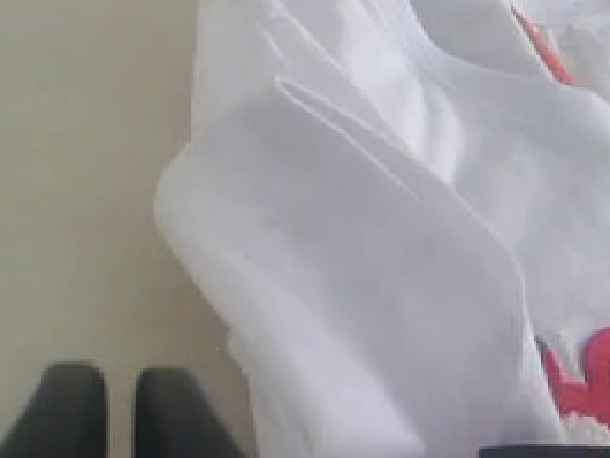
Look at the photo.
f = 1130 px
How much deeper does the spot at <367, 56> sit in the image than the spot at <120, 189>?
5.4 cm
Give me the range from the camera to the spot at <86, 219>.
32.9 cm
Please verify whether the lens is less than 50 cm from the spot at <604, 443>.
yes
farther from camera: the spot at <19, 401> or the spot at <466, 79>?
the spot at <466, 79>
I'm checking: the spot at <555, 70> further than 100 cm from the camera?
no
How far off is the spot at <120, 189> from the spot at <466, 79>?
14.8 cm
